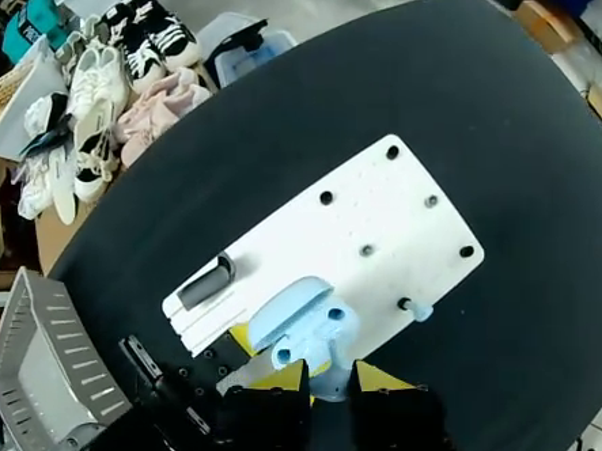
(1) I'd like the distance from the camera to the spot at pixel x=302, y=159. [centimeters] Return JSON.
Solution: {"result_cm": 28.6}
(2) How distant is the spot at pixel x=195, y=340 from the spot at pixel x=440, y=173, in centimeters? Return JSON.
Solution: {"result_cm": 30.4}
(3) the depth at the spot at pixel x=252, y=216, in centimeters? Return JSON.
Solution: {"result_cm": 28.0}
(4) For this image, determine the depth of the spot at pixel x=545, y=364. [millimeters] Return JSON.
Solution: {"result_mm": 217}
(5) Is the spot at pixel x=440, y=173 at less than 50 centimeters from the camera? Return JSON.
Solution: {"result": true}
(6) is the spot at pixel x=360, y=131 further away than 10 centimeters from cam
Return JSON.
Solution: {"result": true}
